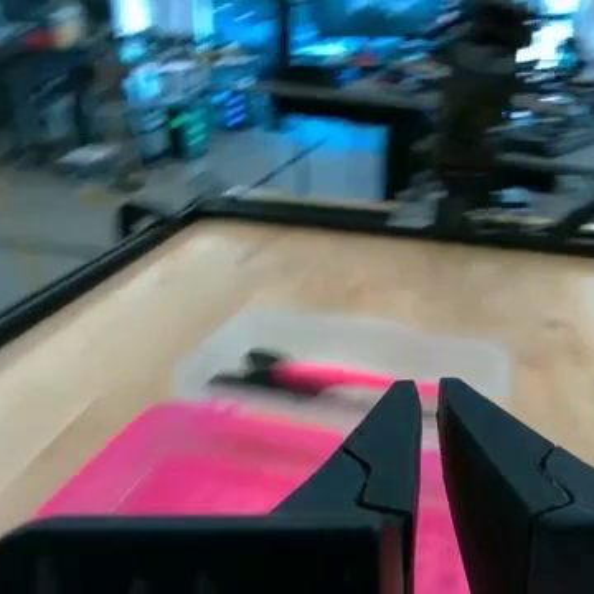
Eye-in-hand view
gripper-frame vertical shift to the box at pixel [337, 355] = Down: 5.2in
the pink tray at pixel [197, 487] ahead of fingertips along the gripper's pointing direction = 6.1in
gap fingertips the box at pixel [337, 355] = 12.9in
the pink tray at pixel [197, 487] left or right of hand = Left
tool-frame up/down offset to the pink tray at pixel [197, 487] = Down: 5.9in
